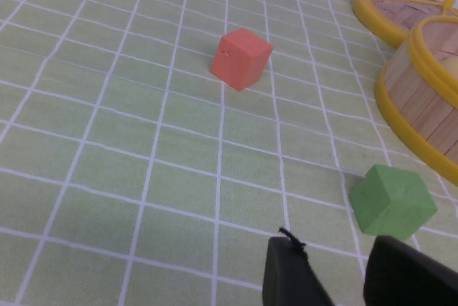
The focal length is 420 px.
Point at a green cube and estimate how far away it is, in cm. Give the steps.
Location: (392, 205)
Opposite edges: (360, 229), (420, 175)
Span in pixels = sqrt((420 - 360)**2 + (229 - 175)**2) = 81 px
Actual span ~ 5.4 cm
Depth = focal length * actual span / span in pixels = 420 * 5.4 / 81 = 28.0 cm
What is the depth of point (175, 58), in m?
0.381
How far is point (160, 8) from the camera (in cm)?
44.0
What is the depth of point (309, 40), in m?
0.477
